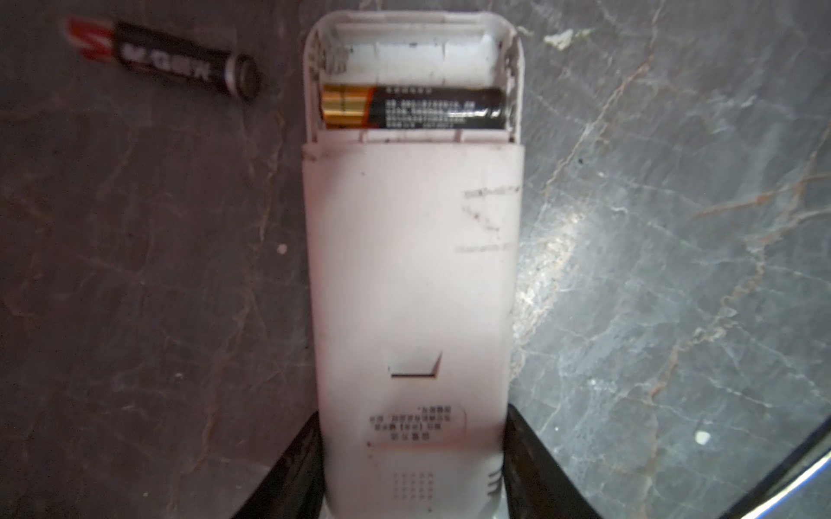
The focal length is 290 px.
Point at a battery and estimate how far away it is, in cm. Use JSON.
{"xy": [391, 107], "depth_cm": 6.8}
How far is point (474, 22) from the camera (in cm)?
7.1
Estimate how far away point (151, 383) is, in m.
0.10
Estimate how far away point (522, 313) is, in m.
0.09
